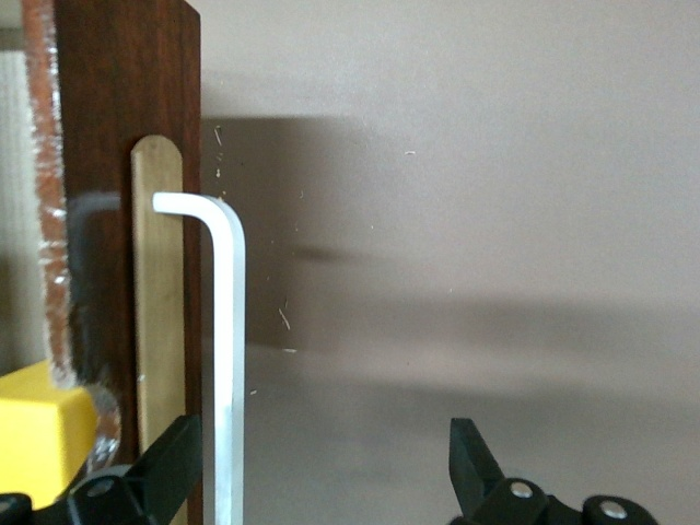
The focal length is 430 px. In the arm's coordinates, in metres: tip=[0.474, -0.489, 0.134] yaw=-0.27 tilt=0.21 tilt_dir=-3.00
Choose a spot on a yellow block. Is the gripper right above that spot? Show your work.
Yellow block: pixel (49, 423)
Spot straight below the gripper: (377, 319)
Gap right in the image ~ -0.100 m
Gap up in the image ~ 0.008 m, after correcting for the viewing angle (in raw pixels, the point is below the landing spot)
Image right, in the arm's axes = (cos(yaw), sin(yaw)) = (cos(-0.27), sin(-0.27)) = (0.964, -0.267)
Image up, in the arm's axes = (-sin(yaw), cos(yaw)) = (0.267, 0.964)
Move = gap right * image right + gap up * image up = -0.100 * (0.964, -0.267) + 0.008 * (0.267, 0.964) = (-0.094, 0.034) m
Target = tip + move = (0.474, -0.489) + (-0.094, 0.034) = (0.380, -0.455) m
Distance to move = sqrt((-0.094)**2 + 0.034**2) = 0.100 m
Lined up (within 0.02 m)? 0.100 >= 0.02, so no
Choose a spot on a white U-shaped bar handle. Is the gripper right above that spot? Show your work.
White U-shaped bar handle: pixel (222, 221)
Spot straight below the gripper: (377, 319)
Gap right in the image ~ -0.034 m
Gap up in the image ~ 0.080 m
Image right, in the arm's axes = (cos(yaw), sin(yaw)) = (cos(-0.27), sin(-0.27)) = (0.964, -0.267)
Image up, in the arm's axes = (-sin(yaw), cos(yaw)) = (0.267, 0.964)
Move = gap right * image right + gap up * image up = -0.034 * (0.964, -0.267) + 0.080 * (0.267, 0.964) = (-0.011, 0.086) m
Target = tip + move = (0.474, -0.489) + (-0.011, 0.086) = (0.463, -0.403) m
Distance to move = sqrt((-0.011)**2 + 0.086**2) = 0.087 m
Lined up (within 0.02 m)? 0.087 >= 0.02, so no
